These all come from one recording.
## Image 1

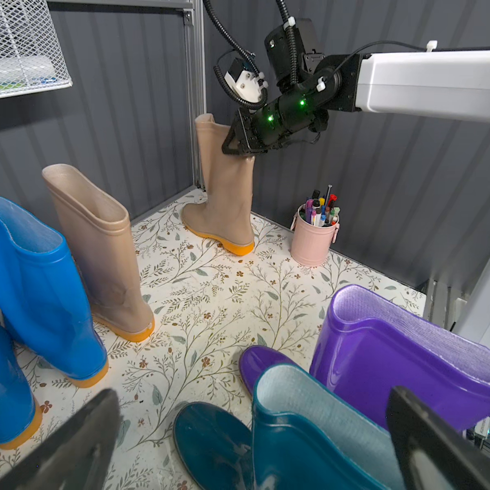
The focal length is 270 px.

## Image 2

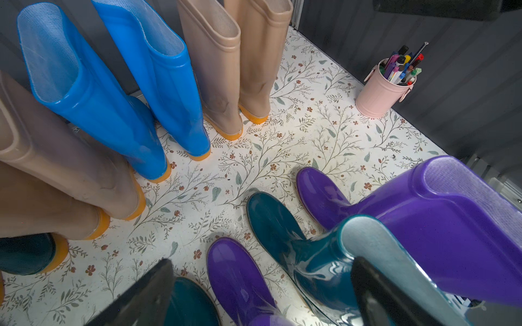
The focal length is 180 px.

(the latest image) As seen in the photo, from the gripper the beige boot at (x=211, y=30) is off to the left.
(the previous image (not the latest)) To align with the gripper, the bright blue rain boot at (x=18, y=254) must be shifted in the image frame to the right.
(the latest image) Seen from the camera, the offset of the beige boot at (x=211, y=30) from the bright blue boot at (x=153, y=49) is 2.3 in right, 1.6 in up and 1.1 in forward.
